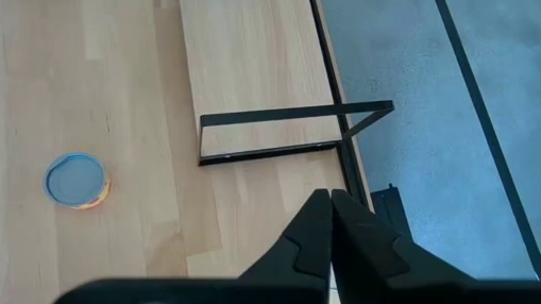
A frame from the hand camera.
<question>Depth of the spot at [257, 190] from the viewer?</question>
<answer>roughly 0.49 metres</answer>
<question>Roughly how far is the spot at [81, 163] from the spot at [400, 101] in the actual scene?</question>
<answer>roughly 1.49 metres</answer>
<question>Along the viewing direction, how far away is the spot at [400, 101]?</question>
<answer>roughly 1.62 metres</answer>
